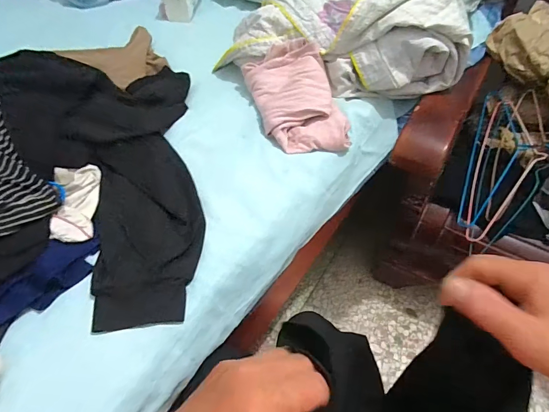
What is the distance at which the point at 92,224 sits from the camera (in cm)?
56.4

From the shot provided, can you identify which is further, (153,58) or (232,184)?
(153,58)

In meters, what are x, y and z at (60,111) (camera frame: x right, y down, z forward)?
(-0.365, -0.163, 0.649)

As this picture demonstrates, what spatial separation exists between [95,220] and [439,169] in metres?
0.575

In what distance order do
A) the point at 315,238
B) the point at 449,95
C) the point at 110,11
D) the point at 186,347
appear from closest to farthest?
the point at 186,347, the point at 449,95, the point at 315,238, the point at 110,11

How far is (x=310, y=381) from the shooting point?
232mm

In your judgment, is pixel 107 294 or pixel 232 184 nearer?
pixel 107 294

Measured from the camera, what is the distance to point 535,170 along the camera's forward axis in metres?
0.695

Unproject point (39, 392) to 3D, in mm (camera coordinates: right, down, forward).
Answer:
(-268, 215, 436)

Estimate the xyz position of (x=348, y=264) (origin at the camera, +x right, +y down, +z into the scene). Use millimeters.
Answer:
(239, 189, 1123)

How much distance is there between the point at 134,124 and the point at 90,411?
47.2 centimetres

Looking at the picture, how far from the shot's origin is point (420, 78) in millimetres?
740

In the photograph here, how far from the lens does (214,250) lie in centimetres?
53.0

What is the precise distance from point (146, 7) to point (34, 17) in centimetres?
36.6

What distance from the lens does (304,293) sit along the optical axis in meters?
1.066

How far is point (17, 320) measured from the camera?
19.15 inches

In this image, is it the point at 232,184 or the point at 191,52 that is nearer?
the point at 232,184

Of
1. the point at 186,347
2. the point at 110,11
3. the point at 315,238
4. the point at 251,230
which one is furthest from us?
the point at 110,11

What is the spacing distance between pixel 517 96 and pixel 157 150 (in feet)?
2.804

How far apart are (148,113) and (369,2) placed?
0.468m

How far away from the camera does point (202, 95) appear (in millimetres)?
789

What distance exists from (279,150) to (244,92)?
0.213 m

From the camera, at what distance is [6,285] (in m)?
0.490
